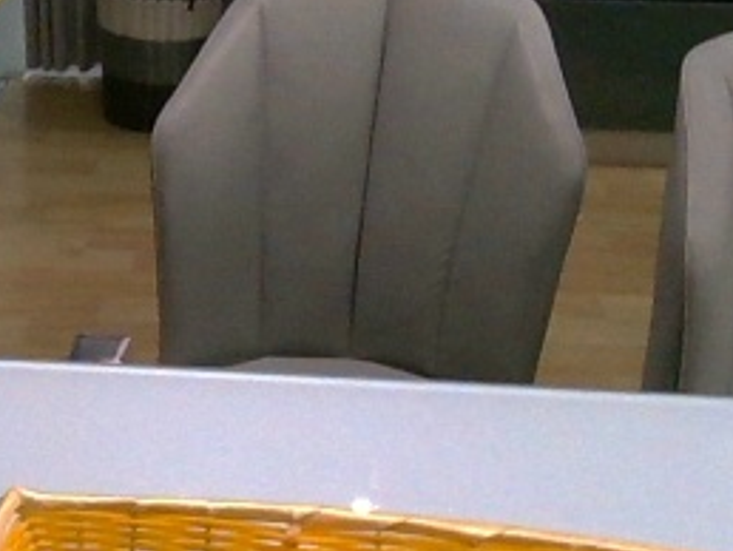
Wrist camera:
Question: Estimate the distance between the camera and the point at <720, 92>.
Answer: About 1.080m

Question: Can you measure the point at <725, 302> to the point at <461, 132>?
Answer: About 0.281m

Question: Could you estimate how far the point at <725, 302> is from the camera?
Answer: About 1.063m

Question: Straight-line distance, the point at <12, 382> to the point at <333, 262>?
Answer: About 0.452m

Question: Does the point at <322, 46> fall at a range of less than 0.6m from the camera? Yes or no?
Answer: No

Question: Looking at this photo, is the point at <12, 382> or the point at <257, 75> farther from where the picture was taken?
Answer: The point at <257, 75>

